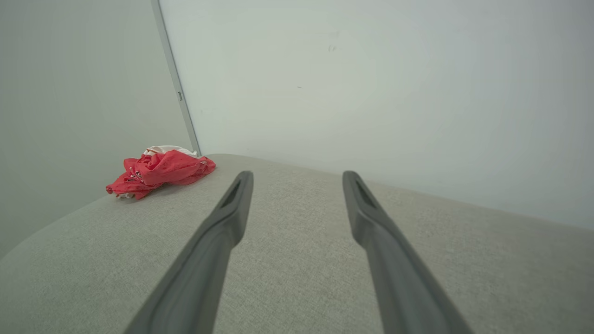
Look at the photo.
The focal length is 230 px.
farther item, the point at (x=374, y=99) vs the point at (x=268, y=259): The point at (x=374, y=99)
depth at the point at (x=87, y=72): 694 millimeters
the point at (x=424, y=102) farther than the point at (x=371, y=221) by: 414 millimeters
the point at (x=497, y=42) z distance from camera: 389 millimeters
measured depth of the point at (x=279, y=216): 345 millimeters
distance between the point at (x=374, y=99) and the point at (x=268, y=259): 450 millimeters
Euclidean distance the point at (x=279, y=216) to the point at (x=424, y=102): 403 millimeters
